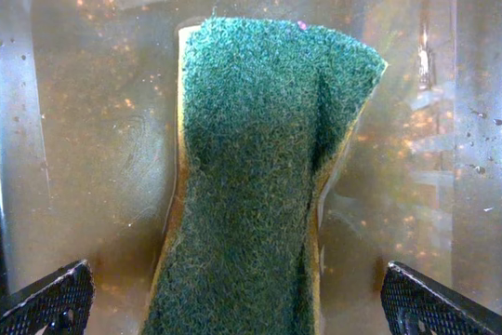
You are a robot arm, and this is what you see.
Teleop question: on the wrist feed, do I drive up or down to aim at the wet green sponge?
up
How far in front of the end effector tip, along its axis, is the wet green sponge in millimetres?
approximately 10 millimeters
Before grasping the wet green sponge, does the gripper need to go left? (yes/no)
no
